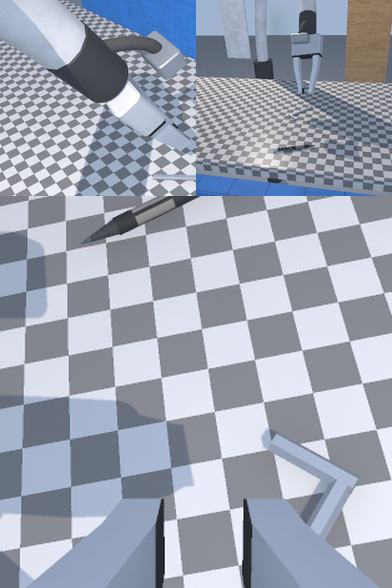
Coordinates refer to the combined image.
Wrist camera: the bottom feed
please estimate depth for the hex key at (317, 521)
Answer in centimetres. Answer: ~19.1 cm
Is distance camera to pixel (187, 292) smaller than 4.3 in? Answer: no
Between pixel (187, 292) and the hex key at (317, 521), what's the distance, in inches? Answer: ~4.6 in
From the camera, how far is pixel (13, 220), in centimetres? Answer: ~29.0 cm
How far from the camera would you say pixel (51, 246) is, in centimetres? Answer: ~27.8 cm
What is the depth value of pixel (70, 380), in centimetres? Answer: ~24.2 cm
